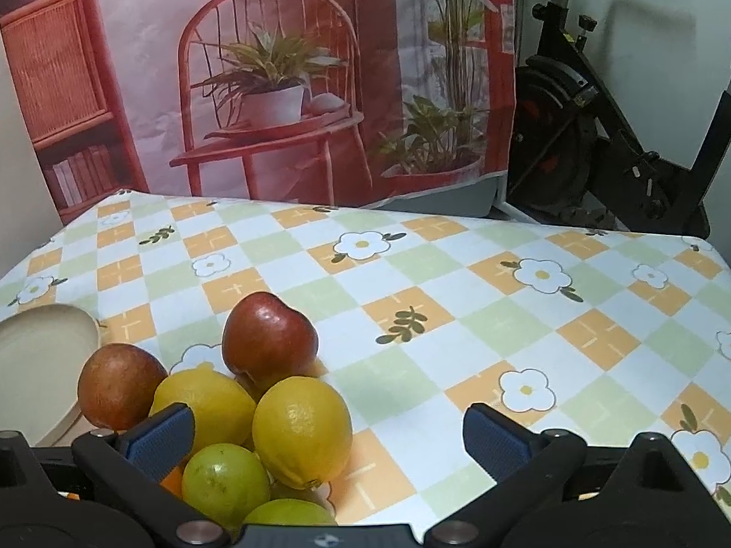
The real width of the yellow lemon located at (301, 430) is roughly 2.0 inches.
To grasp the red apple located at (269, 340), the gripper must open about 2.5 inches.
The yellow lemon located at (301, 430) has a depth from the camera of 8.3 inches.
Of the red apple located at (269, 340) and the beige plate located at (15, 377), the more distant from the viewpoint is the beige plate.
